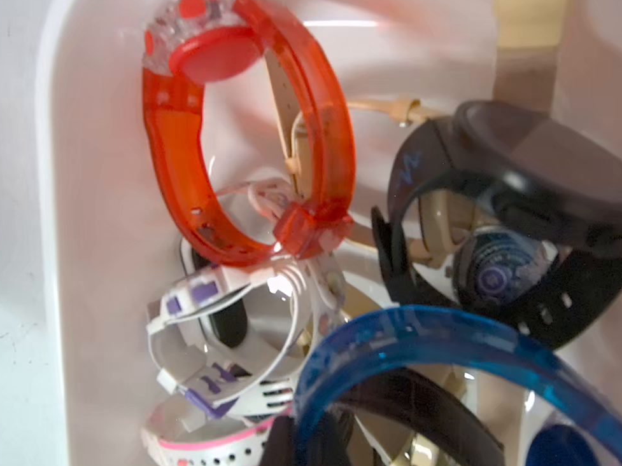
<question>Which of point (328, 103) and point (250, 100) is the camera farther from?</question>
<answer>Point (250, 100)</answer>
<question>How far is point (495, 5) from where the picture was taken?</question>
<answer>9.6 cm</answer>
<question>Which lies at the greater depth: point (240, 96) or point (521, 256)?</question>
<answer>Point (240, 96)</answer>
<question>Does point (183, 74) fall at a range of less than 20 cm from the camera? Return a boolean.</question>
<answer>True</answer>
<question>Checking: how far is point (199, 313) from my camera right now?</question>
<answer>14.8 cm</answer>
